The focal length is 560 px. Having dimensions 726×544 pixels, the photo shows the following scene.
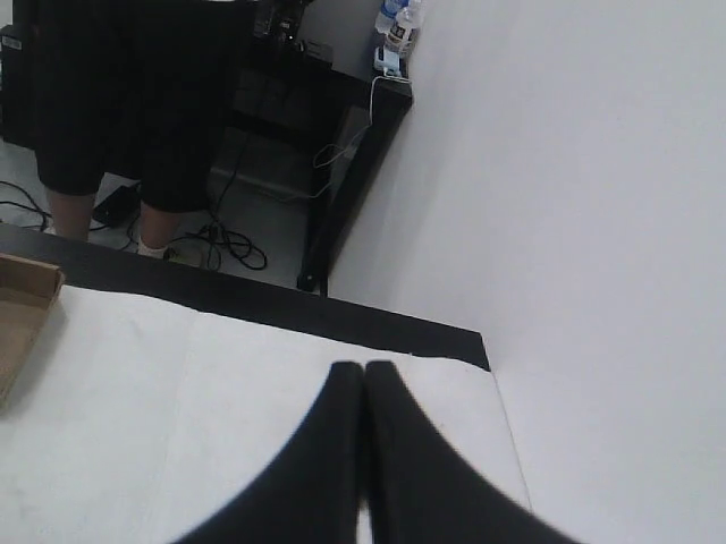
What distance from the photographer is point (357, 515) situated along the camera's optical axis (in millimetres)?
68

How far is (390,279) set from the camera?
1214mm

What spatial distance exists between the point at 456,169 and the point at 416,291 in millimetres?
240

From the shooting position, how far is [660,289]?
1.540 feet

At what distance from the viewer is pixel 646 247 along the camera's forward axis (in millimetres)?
498

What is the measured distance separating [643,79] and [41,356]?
0.641 metres

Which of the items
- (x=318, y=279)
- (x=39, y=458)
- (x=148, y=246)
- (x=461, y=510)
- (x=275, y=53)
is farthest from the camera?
(x=318, y=279)

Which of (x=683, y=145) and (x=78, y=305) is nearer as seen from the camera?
(x=683, y=145)

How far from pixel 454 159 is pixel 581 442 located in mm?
596

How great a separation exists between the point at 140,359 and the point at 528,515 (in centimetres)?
56.1

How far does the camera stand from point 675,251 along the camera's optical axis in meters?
0.463

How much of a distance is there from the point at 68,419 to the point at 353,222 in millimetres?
1212

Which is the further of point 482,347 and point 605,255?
point 482,347

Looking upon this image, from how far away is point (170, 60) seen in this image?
102.1cm

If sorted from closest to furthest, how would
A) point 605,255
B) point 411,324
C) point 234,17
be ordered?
point 605,255 < point 411,324 < point 234,17

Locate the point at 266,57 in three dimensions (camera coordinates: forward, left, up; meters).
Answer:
(1.292, 0.228, 0.439)

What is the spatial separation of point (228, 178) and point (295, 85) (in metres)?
0.837

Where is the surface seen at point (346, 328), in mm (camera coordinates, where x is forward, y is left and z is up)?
(697, 23, -102)

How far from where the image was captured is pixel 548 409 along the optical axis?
0.593m

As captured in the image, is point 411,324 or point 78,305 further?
point 411,324

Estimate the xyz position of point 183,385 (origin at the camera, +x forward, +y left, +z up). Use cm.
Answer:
(55.9, 18.2, -14.0)

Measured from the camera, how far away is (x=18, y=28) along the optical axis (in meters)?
1.514

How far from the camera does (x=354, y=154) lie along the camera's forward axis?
4.875 feet
